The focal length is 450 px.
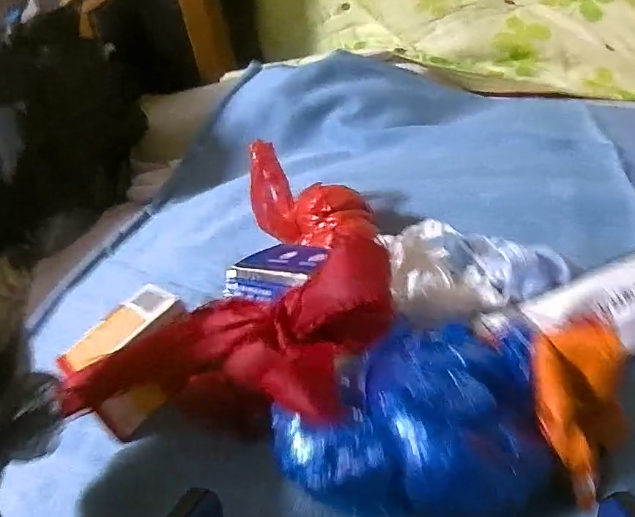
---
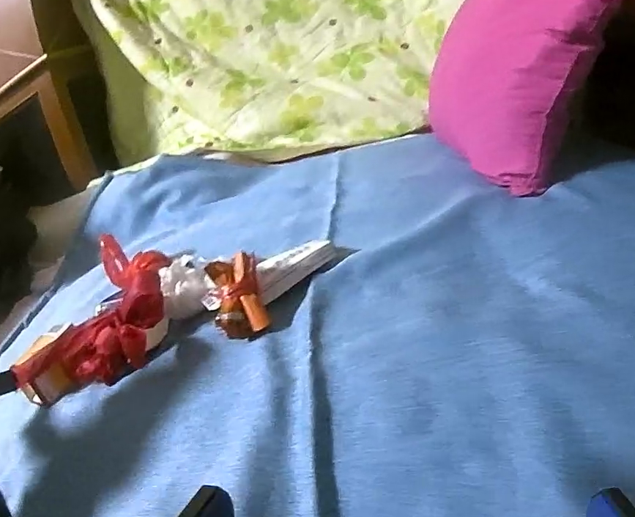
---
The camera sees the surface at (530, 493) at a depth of seven inches.
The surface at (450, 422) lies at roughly ten inches from the camera.
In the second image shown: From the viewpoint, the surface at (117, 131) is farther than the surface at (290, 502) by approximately thirty-seven inches.
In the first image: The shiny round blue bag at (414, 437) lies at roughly five inches from the camera.
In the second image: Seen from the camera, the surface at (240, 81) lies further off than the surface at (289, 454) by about twenty-nine inches.
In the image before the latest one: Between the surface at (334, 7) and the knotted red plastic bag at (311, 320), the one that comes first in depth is the knotted red plastic bag at (311, 320).
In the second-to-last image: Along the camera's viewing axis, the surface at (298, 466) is six inches out.
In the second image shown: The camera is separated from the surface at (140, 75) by forty-three inches.
